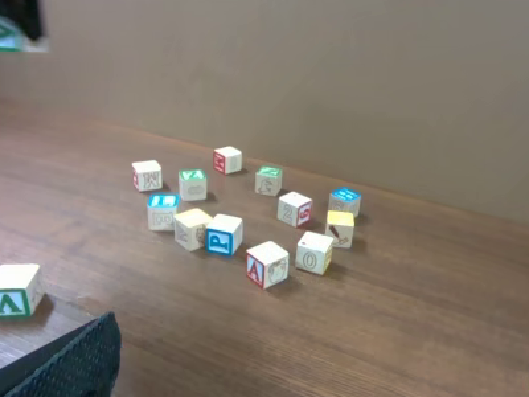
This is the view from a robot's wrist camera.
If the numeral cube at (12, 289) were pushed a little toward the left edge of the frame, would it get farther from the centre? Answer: yes
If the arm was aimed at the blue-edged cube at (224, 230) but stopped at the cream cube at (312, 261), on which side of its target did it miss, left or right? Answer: right
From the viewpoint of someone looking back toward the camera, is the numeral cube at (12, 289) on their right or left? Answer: right
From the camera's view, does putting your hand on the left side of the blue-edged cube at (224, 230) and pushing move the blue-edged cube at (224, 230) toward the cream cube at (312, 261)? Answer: yes
